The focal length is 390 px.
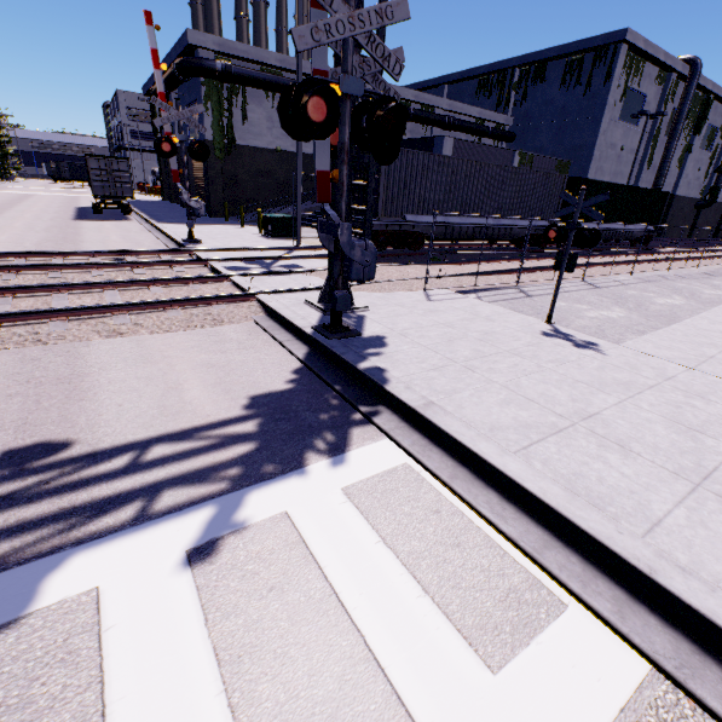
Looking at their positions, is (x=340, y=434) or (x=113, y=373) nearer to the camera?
(x=340, y=434)

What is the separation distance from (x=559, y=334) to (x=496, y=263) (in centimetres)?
960

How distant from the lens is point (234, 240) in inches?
698

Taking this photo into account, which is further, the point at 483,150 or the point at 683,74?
the point at 683,74

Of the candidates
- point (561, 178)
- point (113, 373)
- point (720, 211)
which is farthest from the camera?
point (720, 211)

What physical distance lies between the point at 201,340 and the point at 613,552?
6626 mm

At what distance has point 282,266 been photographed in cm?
1268

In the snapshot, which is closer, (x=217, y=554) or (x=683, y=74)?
(x=217, y=554)

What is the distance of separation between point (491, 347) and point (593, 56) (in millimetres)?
40096

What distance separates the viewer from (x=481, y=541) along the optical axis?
3332 millimetres

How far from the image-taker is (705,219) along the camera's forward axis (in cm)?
5327

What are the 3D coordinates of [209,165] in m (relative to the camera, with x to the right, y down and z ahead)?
(-10.34, -13.43, 26.51)

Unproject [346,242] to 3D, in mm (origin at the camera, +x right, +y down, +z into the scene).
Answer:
(-228, -1900, 6173)

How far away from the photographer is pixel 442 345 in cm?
692

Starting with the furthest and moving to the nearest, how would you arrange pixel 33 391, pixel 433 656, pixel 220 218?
1. pixel 220 218
2. pixel 33 391
3. pixel 433 656

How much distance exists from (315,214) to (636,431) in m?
27.3

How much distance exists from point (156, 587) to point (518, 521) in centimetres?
294

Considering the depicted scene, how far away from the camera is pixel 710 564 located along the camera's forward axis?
2.92 meters

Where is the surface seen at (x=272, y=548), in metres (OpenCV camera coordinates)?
(-0.71, 1.50, 3.15)

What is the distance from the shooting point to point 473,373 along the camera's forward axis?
5891 millimetres

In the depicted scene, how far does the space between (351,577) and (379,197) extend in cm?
1440

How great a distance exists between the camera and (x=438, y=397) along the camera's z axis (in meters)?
5.11

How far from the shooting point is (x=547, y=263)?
58.7 ft
